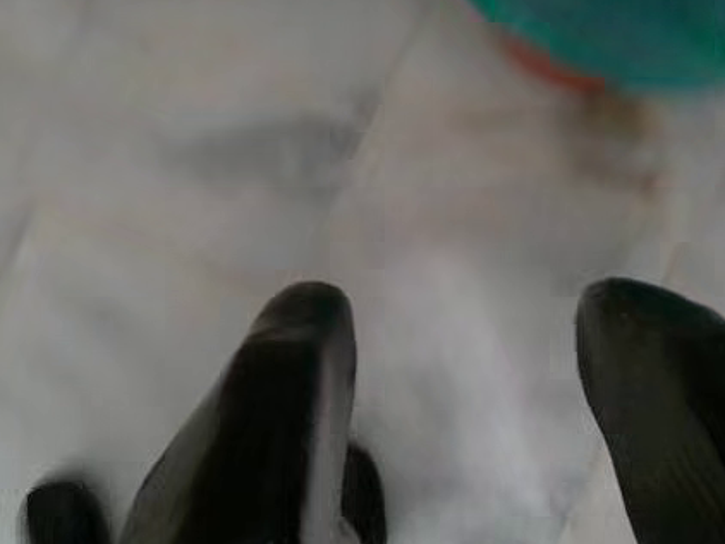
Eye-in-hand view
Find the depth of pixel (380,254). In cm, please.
66.2 cm.
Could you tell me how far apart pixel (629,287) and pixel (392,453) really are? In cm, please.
56.7 cm.
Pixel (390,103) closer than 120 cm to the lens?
Yes.
